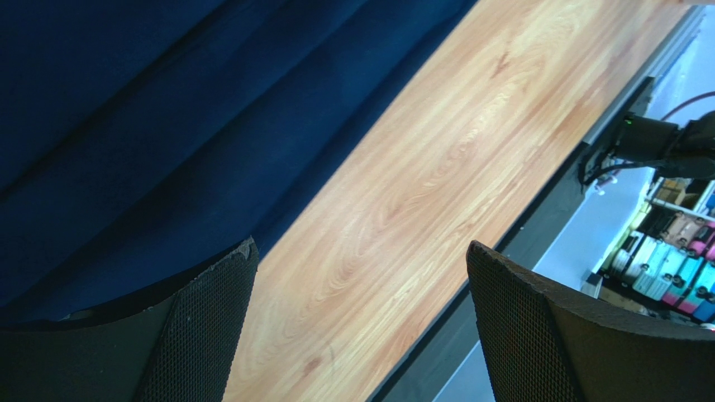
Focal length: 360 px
For alignment with the navy cloth at (x=194, y=163), what lateral step should the arm take?
6.9 cm left

Question for the scene: gripper goes 5 cm ahead in its facing direction — is the navy cloth at (x=194, y=163) still beyond it? Write 1 for yes and 0 for no.
0

